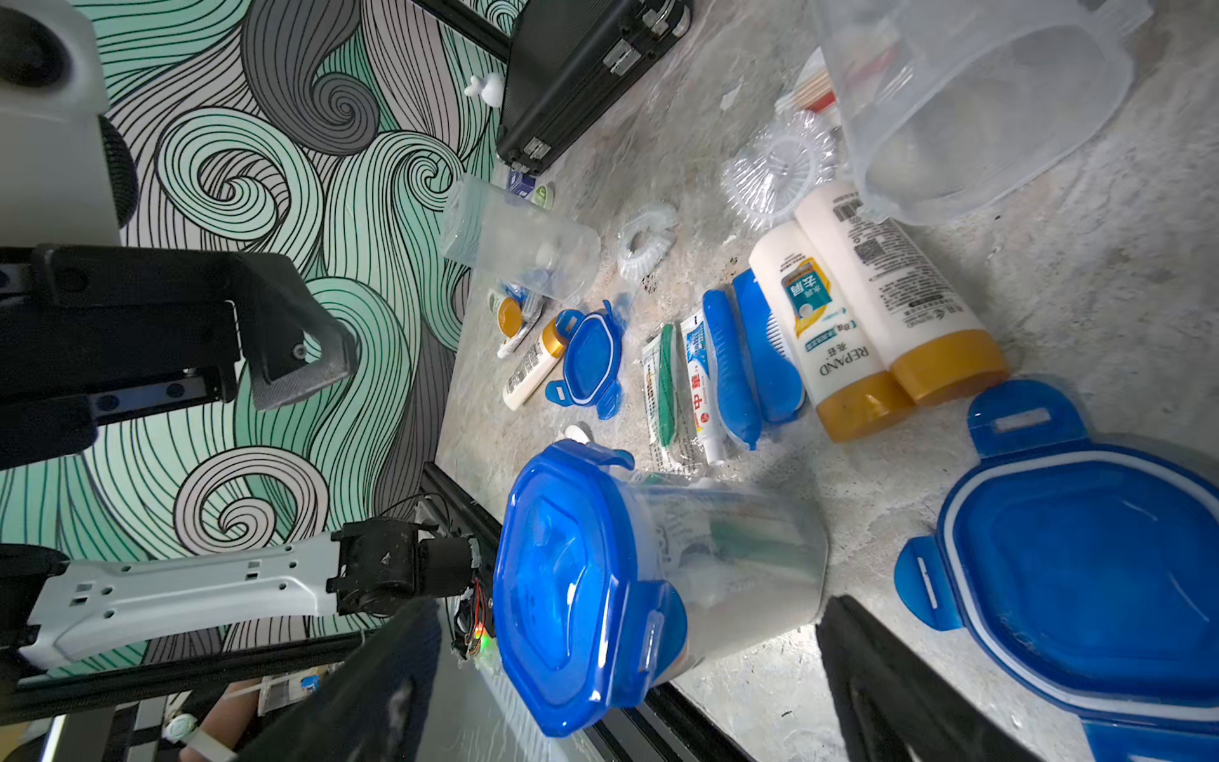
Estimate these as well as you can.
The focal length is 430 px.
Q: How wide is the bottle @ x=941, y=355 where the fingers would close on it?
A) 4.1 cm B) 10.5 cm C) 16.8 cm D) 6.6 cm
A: A
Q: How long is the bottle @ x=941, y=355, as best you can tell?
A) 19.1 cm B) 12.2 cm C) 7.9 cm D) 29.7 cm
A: B
